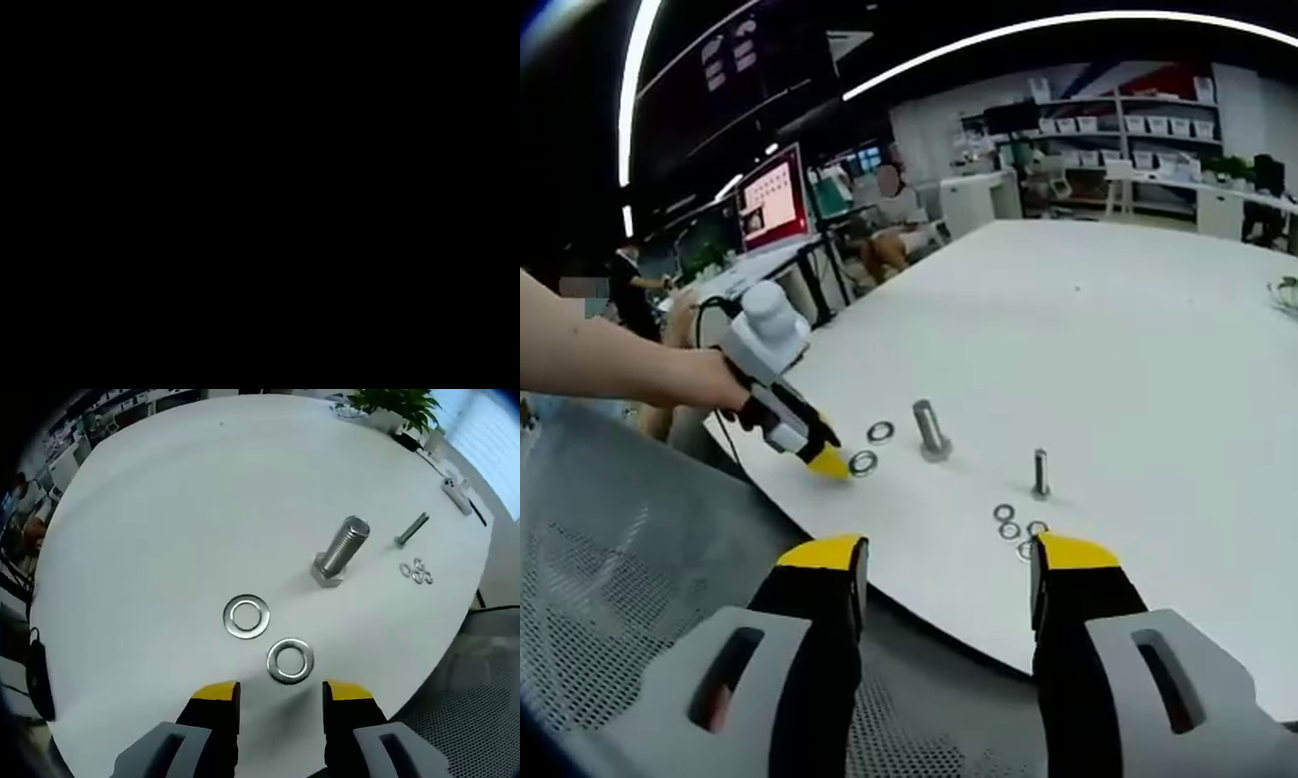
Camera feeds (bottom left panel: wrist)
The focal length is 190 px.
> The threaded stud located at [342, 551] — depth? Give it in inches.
Approximately 4.9 inches.
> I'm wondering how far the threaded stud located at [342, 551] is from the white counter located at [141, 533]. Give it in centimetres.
Looks like 20.8 centimetres.
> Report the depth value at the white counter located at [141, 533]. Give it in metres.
Approximately 0.165 metres.
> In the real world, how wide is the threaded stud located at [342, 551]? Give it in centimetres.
I'd put it at 1.8 centimetres.
